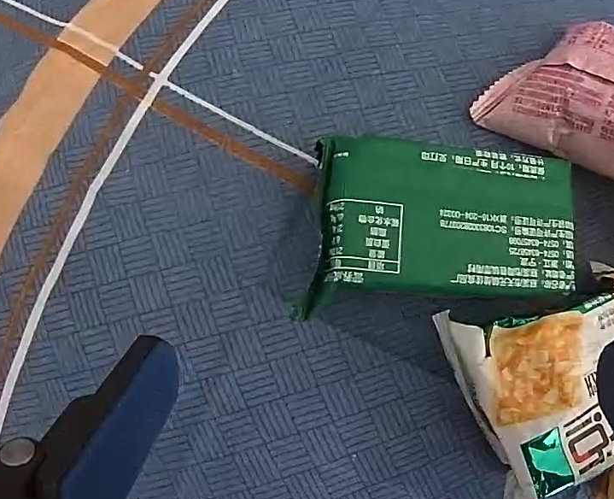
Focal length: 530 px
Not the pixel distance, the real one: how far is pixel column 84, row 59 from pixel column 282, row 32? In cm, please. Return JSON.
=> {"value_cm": 7.0}
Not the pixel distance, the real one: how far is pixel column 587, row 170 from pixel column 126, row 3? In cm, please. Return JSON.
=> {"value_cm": 17.5}
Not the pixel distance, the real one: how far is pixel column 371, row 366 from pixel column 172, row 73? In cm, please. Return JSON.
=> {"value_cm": 11.1}
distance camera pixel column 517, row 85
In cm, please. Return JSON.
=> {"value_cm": 15.3}
